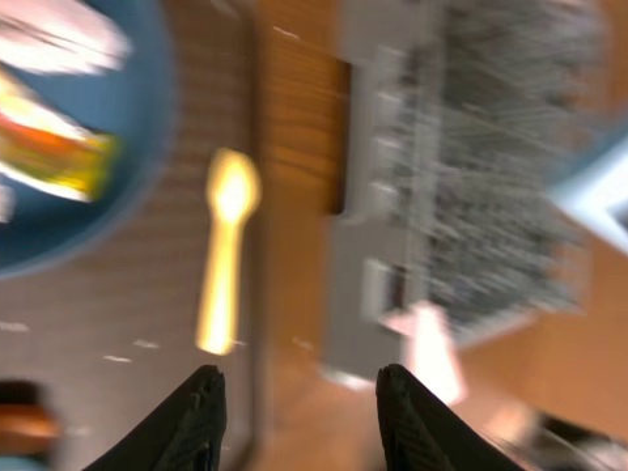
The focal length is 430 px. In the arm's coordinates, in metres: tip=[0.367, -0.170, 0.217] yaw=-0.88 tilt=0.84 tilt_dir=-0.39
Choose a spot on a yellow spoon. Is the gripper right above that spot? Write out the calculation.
Yellow spoon: pixel (232, 178)
Where the gripper would land: (37, 264)
Error right in the image ≈ 0.133 m
Error up in the image ≈ 0.054 m
Image right, in the arm's axes = (cos(yaw), sin(yaw)) = (cos(-0.88), sin(-0.88)) = (0.637, -0.771)
Image up, in the arm's axes = (-sin(yaw), cos(yaw)) = (0.771, 0.637)
Move = error right · image right + error up · image up = 0.133 · (0.637, -0.771) + 0.054 · (0.771, 0.637) = (0.126, -0.068) m
New position = tip + move = (0.367, -0.170) + (0.126, -0.068) = (0.493, -0.238) m
Length of the move = √(0.126² + (-0.068)²) = 0.143 m
Lined up (within 0.02 m)? 0.143 ≥ 0.02, so no
